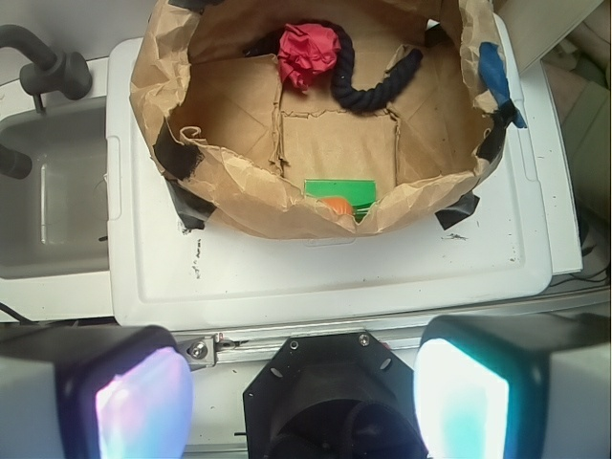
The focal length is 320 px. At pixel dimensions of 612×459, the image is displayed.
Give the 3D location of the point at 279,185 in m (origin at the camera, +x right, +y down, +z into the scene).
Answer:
(-0.006, -0.024, 0.159)

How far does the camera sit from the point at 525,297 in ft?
0.92

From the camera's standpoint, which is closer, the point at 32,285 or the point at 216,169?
the point at 216,169

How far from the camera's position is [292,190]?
158 mm

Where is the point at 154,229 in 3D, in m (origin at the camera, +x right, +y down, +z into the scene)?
(-0.128, -0.005, 0.294)

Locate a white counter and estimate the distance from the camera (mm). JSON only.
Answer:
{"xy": [326, 277], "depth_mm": 283}

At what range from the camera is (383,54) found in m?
0.29

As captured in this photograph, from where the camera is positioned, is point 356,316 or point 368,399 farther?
point 356,316

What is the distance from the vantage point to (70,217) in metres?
0.38

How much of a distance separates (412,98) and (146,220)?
274mm

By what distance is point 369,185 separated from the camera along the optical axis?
0.897 feet

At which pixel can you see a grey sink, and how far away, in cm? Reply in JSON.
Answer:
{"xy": [47, 190], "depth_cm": 38.8}

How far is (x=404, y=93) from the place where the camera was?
288mm

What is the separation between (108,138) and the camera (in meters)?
0.30

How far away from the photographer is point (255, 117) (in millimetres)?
293

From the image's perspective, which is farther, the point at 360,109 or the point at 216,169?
the point at 360,109

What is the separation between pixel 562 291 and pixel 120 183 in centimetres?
43.9

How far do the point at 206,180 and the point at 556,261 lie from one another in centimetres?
31.9

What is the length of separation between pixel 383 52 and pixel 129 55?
0.26 metres
